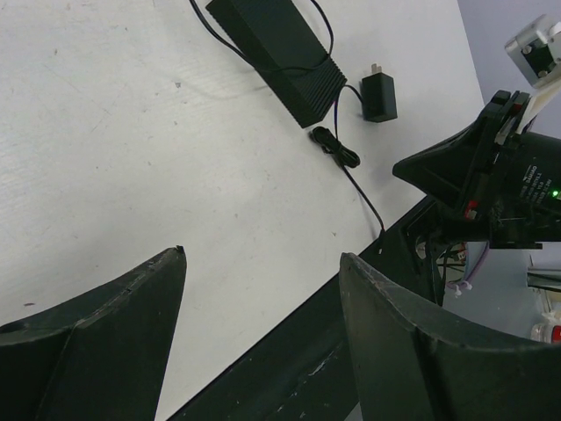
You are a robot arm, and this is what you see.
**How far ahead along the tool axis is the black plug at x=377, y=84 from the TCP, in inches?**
12.1 in

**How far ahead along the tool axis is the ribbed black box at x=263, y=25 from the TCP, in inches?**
9.8 in

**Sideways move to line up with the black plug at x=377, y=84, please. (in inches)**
4.7 in right

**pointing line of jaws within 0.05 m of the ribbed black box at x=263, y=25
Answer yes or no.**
Yes

